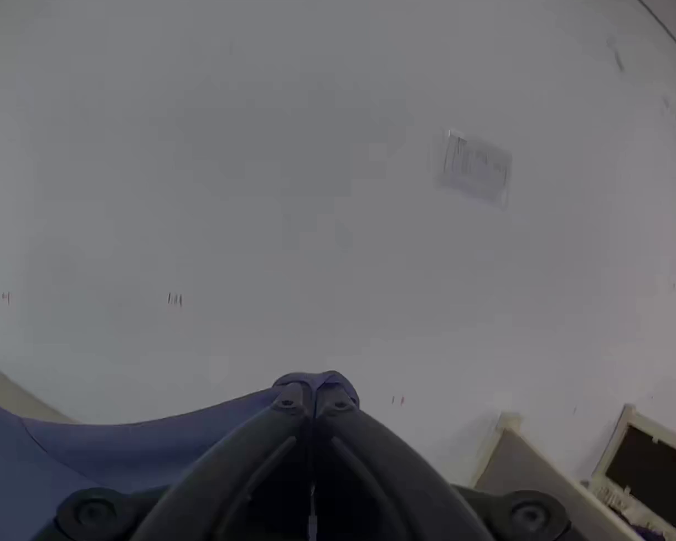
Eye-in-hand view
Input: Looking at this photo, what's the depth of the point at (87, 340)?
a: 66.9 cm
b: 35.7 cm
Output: a: 66.9 cm
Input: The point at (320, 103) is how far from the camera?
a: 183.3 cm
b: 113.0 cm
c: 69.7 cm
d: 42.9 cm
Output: c: 69.7 cm
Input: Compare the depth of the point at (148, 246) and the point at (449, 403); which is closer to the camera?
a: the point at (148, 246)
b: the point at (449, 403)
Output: a: the point at (148, 246)
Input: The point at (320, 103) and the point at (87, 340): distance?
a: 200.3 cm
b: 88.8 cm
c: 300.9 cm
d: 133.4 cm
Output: b: 88.8 cm
